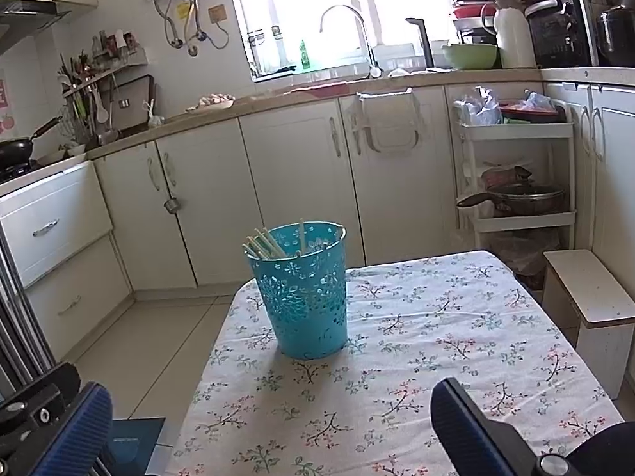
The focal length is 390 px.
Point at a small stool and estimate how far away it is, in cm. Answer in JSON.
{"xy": [608, 317], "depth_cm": 62.5}
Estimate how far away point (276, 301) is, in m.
0.496
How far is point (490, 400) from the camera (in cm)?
36.8
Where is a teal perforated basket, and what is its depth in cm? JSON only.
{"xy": [302, 288], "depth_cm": 47.3}
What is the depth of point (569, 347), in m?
0.387
